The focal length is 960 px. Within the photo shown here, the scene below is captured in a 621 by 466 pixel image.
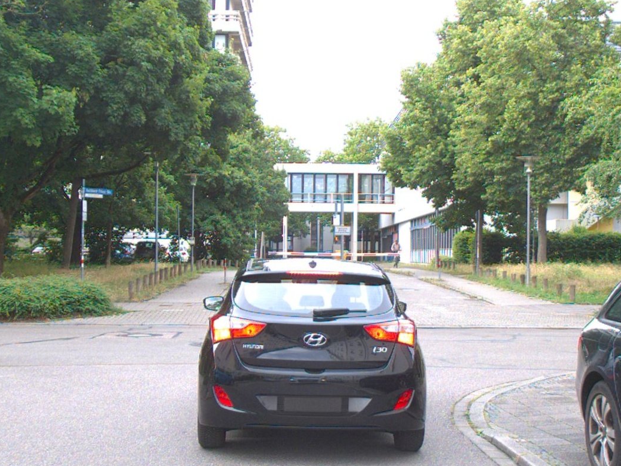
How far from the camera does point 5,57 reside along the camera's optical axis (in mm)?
24096

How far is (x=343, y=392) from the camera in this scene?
6.87 m

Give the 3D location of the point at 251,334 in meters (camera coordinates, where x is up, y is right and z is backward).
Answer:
(-0.71, -0.43, -7.05)

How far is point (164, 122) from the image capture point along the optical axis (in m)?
27.1

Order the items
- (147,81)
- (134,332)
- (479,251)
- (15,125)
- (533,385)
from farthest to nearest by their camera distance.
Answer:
(479,251), (147,81), (15,125), (134,332), (533,385)

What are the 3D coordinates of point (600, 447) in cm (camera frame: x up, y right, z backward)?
(-138, 195, -645)

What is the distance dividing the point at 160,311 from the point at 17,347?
845 cm

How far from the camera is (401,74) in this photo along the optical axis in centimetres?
4657

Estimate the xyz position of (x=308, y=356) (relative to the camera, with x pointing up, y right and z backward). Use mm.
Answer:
(-859, -17, -6945)

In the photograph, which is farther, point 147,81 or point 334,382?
point 147,81

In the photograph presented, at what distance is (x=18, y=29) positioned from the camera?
1000 inches

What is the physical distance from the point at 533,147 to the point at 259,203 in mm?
25357

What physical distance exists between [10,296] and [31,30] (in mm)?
8353

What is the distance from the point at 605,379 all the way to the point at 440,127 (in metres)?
40.4

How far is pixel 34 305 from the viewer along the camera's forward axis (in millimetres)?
21176

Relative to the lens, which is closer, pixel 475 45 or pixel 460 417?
pixel 460 417

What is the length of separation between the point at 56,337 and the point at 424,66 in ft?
120

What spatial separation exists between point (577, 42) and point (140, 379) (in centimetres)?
3392

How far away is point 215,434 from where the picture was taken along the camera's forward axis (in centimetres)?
722

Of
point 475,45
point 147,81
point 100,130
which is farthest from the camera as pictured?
point 475,45

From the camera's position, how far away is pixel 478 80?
47.8 metres

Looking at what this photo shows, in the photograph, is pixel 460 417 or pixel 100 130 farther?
pixel 100 130

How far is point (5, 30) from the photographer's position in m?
24.0
